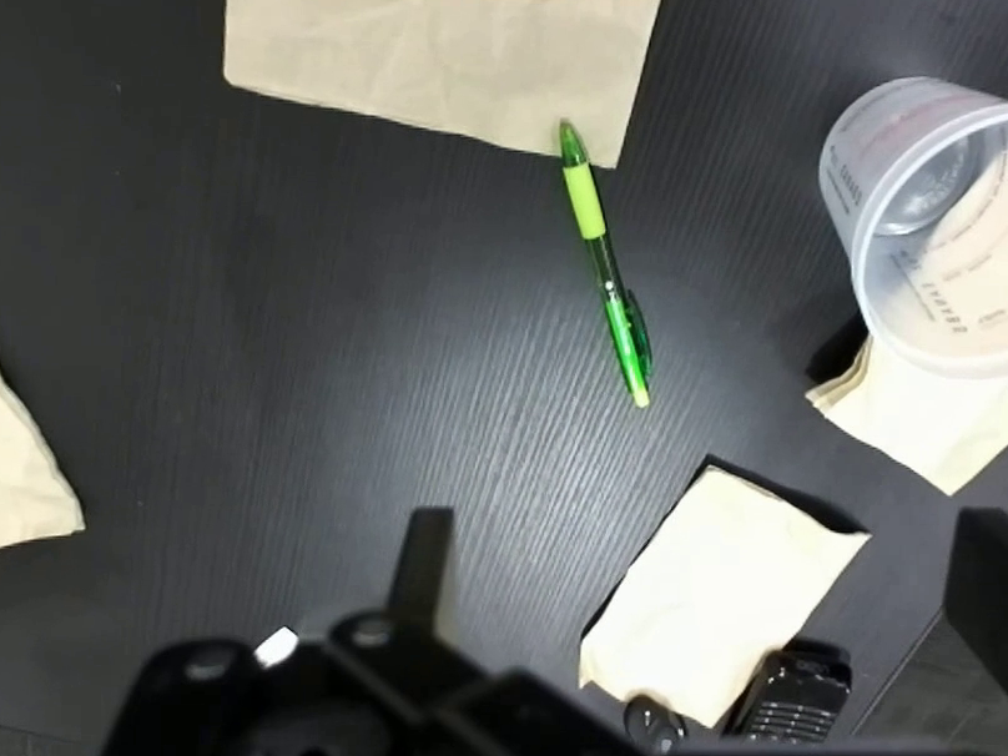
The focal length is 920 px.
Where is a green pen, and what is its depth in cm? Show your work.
Location: (628, 333)
Edge pixels: (565, 121), (649, 404)
Apparent size = sqrt((649 - 565)**2 + (404 - 121)**2) = 295 px
Real size ~ 14.0 cm
Distance = focal length * real size / apparent size = 920 * 14.0 / 295 = 43.7 cm
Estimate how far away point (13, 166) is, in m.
0.406
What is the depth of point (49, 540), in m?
0.519
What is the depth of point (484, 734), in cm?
8.9
